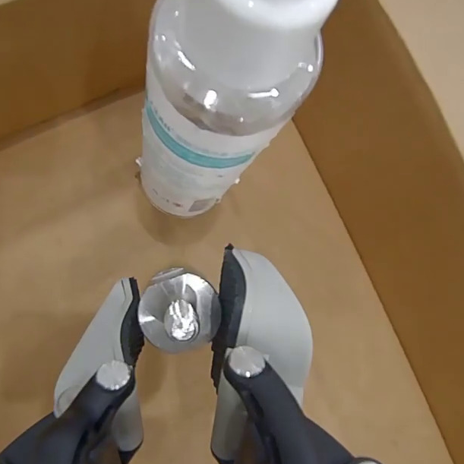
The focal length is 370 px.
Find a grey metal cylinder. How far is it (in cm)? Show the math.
Pixel: (179, 312)
Edges: (161, 349), (198, 275)
Apparent size = √((198 − 161)² + (349 − 275)²) = 83 px
Actual size ≈ 2.5 cm
Distance from the camera = focal length × actual size / apparent size = 370 × 2.5 / 83 = 11.1 cm
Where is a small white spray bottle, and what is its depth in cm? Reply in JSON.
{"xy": [233, 45], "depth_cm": 6.4}
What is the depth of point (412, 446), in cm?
18.3
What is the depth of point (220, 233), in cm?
17.5
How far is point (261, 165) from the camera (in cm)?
17.9
